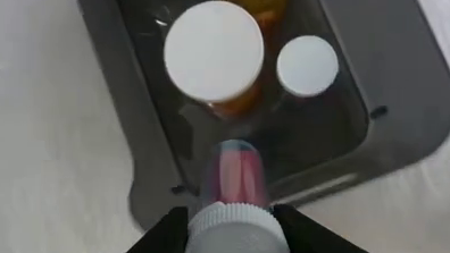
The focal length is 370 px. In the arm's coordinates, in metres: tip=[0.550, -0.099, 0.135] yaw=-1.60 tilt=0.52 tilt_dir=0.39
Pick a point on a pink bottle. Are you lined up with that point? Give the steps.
Pink bottle: pixel (235, 247)
Spot straight below the gripper: (238, 225)
Error right in the picture: about 0.003 m
Error up in the picture: about -0.003 m
Picture right, in the arm's axes = (cos(yaw), sin(yaw)) = (cos(-1.60), sin(-1.60)) = (-0.029, -1.000)
Picture up, in the arm's axes = (-sin(yaw), cos(yaw)) = (1.000, -0.029)
Move = error right * picture right + error up * picture up = 0.003 * (-0.029, -1.000) + (-0.003) * (1.000, -0.029) = (-0.003, -0.003) m
Target = tip + move = (0.550, -0.099) + (-0.003, -0.003) = (0.547, -0.102) m
Length of the move = sqrt((-0.003)^2 + (-0.003)^2) = 0.004 m
Lined up (within 0.02 m)? 0.004 < 0.02, so yes
